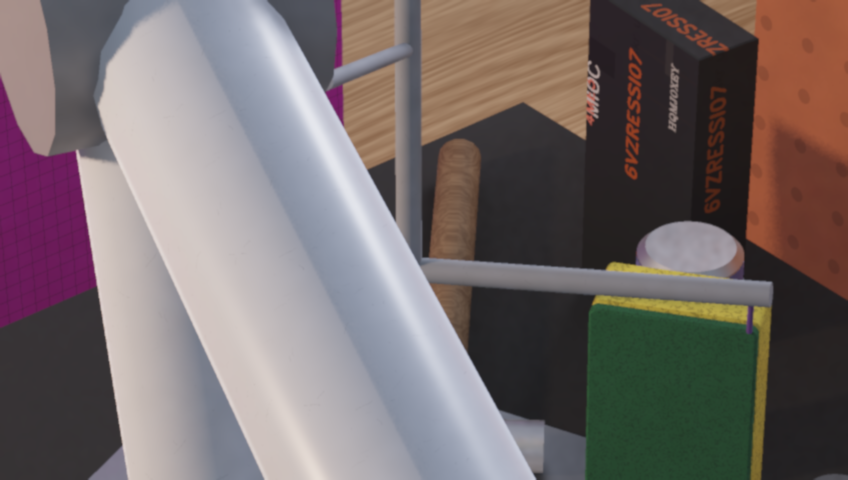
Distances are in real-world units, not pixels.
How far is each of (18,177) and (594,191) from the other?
1.378 ft

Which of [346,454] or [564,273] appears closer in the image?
[346,454]

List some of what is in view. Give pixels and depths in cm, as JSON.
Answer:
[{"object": "box", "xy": [665, 124], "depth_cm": 166.4}]

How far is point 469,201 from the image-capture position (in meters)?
1.815

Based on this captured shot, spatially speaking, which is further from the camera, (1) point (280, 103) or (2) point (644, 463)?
(2) point (644, 463)

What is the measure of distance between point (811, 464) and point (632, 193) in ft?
0.581

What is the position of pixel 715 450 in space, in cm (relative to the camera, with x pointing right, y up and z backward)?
(12.6, -9.1, -138.0)

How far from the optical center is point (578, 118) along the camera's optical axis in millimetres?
3099

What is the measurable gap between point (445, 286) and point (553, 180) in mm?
167

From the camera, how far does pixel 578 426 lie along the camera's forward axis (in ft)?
5.510

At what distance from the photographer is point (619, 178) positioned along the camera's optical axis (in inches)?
67.65

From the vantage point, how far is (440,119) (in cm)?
309.8

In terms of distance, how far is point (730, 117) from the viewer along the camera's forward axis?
1654mm

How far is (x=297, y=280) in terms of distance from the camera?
951 mm

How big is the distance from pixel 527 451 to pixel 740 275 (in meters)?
0.147

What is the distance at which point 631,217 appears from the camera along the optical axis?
172.1 cm

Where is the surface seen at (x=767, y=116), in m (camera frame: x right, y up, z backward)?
(0.227, 0.082, -2.113)

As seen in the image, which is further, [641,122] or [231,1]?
[641,122]
